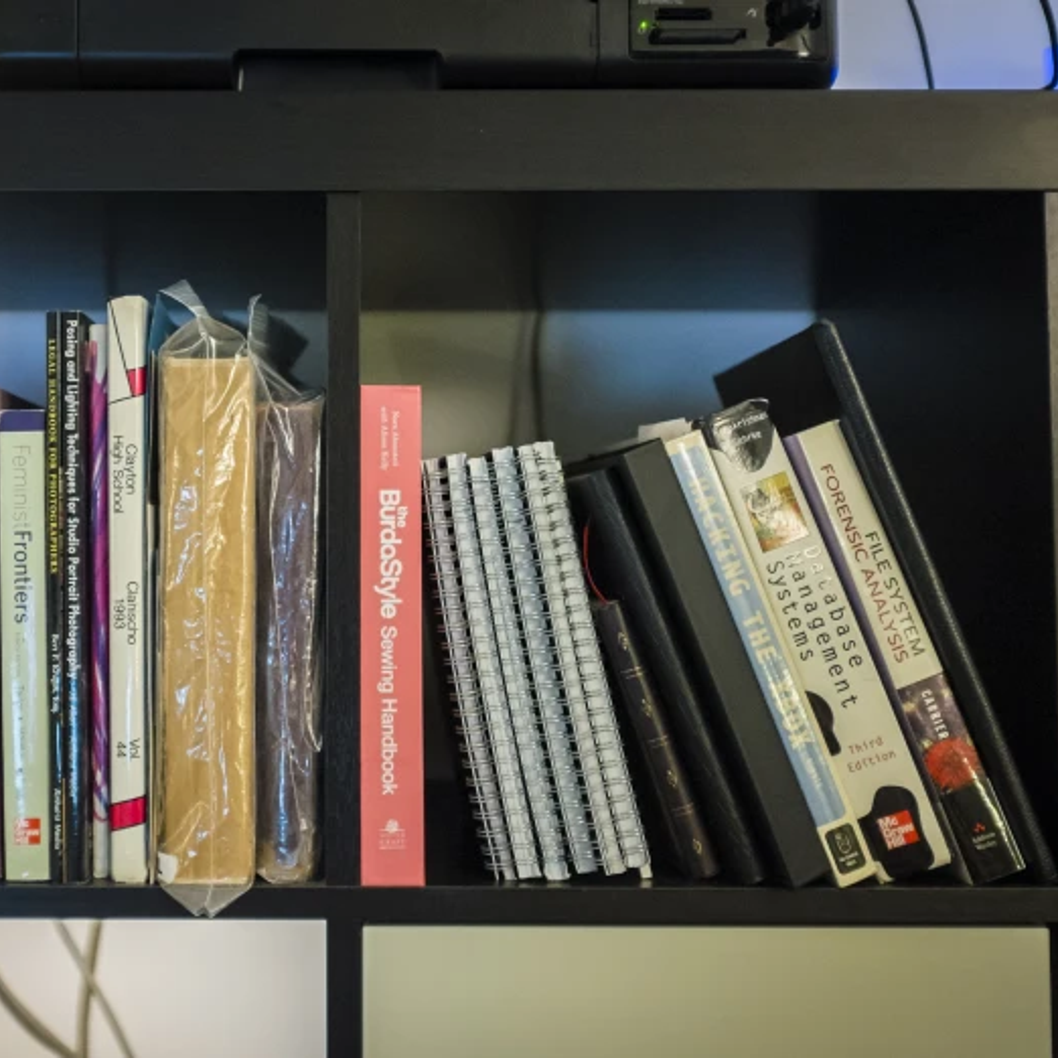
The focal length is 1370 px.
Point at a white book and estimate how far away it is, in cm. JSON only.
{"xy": [130, 592], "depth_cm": 66.5}
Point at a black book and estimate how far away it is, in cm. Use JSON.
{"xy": [76, 592], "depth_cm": 66.9}
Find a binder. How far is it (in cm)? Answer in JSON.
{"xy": [838, 396], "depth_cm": 70.4}
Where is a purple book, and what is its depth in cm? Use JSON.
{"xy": [100, 609], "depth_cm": 66.7}
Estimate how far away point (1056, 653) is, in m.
0.648
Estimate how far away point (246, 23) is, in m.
0.671
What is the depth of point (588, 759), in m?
0.675
